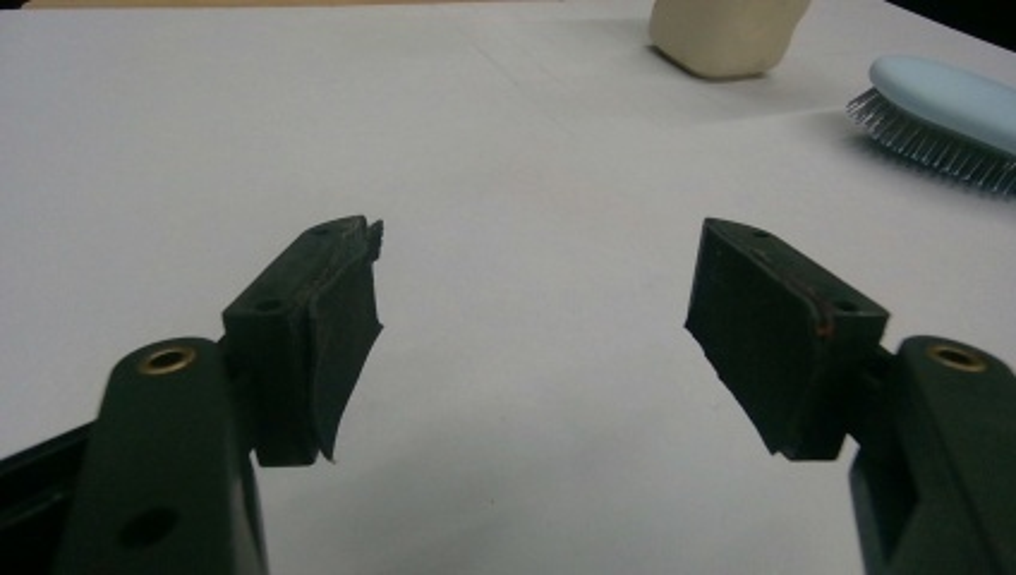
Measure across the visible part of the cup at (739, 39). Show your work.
Real span: about 9.2 cm
Edges: (650, 39), (789, 39)
Apparent span = 789 - 650 = 139 px
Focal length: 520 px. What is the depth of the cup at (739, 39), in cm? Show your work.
Depth = focal length * real span / apparent span = 520 * 9.2 / 139 = 34.4 cm
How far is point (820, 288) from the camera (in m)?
0.080
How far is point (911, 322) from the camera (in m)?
0.202
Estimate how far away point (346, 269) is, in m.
0.089
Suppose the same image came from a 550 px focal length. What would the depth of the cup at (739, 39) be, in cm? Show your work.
Depth = focal length * real span / apparent span = 550 * 9.2 / 139 = 36.4 cm
